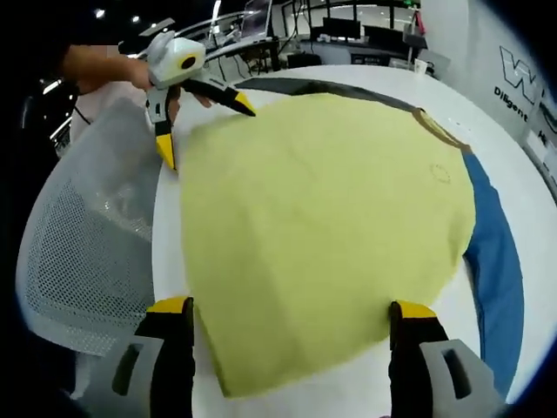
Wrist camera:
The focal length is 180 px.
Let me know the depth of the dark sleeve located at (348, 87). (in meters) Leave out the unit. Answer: 0.324
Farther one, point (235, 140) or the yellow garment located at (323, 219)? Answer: point (235, 140)
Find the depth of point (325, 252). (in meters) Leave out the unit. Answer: 0.137
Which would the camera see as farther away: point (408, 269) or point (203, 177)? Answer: point (203, 177)
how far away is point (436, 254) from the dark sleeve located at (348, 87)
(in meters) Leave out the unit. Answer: 0.384
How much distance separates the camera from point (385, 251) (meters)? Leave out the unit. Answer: 0.132
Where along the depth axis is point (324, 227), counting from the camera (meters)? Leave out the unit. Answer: 0.149
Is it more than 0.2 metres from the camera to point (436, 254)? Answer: No
